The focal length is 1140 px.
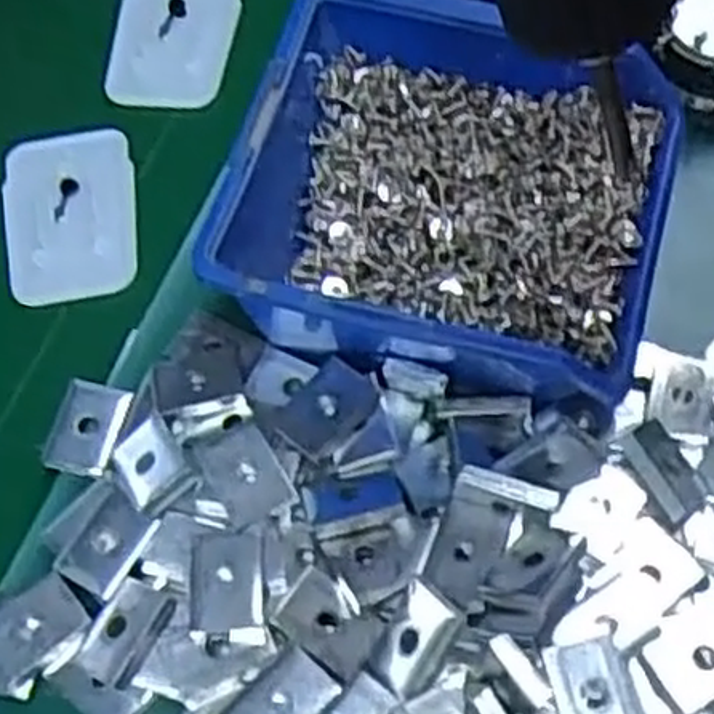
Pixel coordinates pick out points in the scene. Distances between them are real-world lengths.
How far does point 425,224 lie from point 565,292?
5.1 centimetres

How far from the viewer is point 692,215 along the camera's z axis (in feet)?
1.240

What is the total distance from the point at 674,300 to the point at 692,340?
0.015 meters

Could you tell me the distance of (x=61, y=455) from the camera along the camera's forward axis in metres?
0.348

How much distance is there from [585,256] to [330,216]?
8.2 cm

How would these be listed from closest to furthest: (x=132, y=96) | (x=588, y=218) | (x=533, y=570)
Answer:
(x=533, y=570), (x=588, y=218), (x=132, y=96)

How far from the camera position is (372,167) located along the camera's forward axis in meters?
0.356

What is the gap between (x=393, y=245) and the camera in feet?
1.137

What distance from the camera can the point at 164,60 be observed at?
0.431 meters

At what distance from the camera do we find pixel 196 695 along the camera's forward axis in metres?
0.302

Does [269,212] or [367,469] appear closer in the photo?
[367,469]

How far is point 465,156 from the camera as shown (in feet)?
1.153

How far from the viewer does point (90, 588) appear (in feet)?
1.051

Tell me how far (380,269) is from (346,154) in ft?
0.138

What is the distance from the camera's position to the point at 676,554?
310 millimetres

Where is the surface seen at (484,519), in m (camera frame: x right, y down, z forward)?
(0.036, 0.045, 0.316)

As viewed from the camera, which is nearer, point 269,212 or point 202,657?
point 202,657

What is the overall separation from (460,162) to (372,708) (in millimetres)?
164

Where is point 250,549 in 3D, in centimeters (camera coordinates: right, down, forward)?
(-2.9, 5.3, 31.2)

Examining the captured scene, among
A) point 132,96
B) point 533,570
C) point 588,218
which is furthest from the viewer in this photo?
point 132,96

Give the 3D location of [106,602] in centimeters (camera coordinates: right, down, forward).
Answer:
(-6.9, 6.8, 31.7)

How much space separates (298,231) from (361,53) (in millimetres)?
59
